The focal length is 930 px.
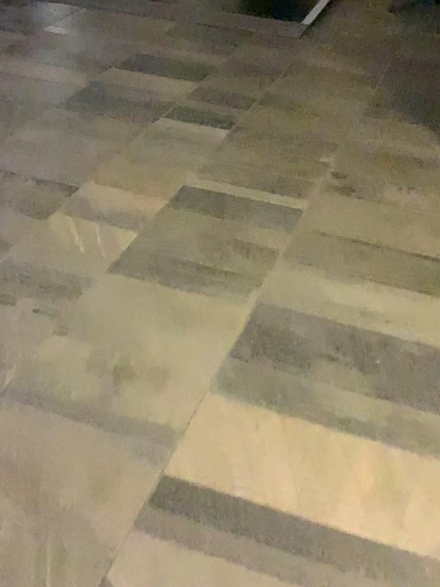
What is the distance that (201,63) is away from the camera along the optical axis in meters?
4.53

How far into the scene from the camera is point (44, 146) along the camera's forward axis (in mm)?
3498

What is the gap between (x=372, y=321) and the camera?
2666mm

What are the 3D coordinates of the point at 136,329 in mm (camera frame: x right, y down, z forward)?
(-226, 97, 2525)

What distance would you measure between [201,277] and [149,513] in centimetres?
97

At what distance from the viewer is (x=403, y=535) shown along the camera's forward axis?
198cm

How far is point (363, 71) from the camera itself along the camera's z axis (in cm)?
454

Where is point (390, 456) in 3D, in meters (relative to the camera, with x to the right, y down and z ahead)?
(0.38, 0.36, 2.18)

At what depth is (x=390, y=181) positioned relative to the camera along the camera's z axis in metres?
3.51

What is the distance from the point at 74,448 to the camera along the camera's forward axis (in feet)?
6.90

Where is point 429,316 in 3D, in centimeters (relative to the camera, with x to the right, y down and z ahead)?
(59, 6, 271)

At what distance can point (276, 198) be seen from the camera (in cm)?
329

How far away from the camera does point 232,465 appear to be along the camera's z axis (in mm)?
2102

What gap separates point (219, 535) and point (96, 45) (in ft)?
10.9
